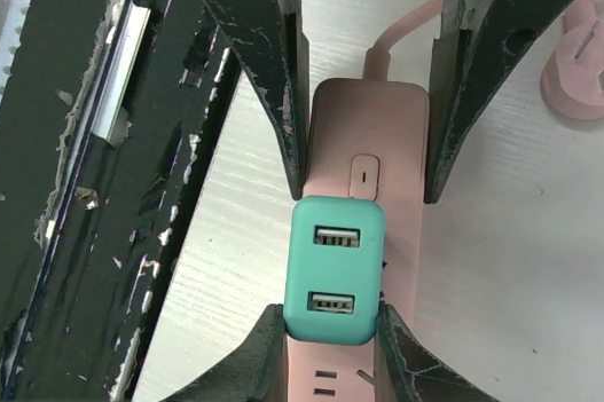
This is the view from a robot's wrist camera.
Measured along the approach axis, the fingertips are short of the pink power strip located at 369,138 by seven centimetres.
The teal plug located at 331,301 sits thirteen centimetres from the camera.
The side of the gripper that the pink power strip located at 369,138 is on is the right.
